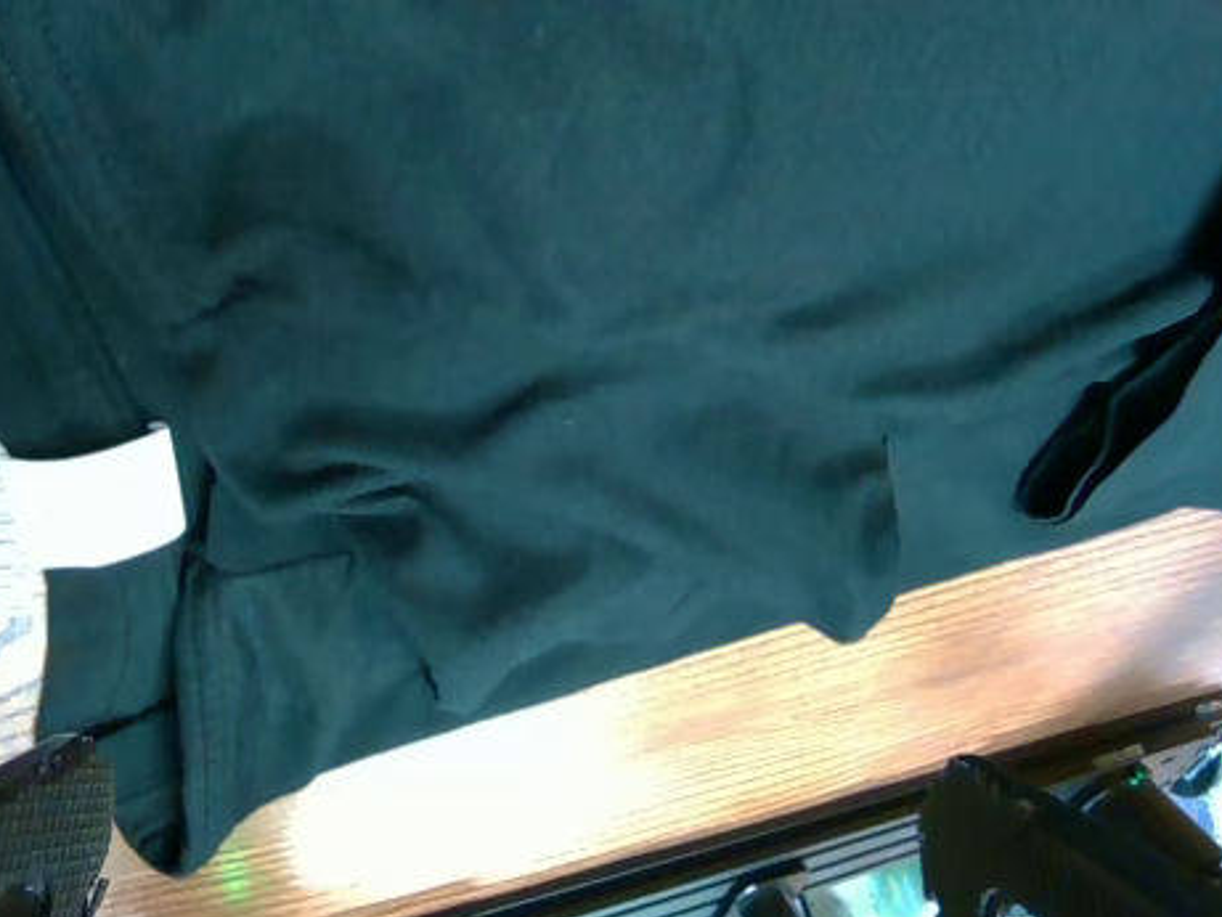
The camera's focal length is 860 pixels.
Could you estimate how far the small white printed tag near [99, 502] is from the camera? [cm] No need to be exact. 19
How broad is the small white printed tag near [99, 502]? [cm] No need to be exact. 3
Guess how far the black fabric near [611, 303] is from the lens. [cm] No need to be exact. 20
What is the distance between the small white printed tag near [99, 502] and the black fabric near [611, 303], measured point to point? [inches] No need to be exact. 5
